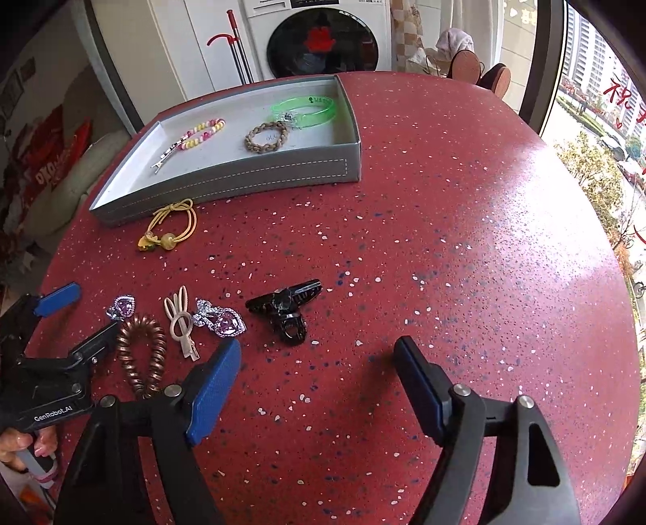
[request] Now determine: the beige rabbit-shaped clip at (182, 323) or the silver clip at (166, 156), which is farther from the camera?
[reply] Farther: the silver clip
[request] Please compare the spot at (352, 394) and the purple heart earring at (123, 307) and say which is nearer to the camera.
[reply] Pretty sure it's the spot at (352, 394).
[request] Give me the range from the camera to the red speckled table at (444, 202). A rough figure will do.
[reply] I'd say 17 centimeters.
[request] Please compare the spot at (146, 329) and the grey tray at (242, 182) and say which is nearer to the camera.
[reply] Going with the spot at (146, 329).
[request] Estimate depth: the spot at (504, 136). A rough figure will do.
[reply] 21 centimeters, roughly.
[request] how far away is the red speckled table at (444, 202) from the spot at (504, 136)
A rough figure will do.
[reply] The distance is about 20 centimeters.
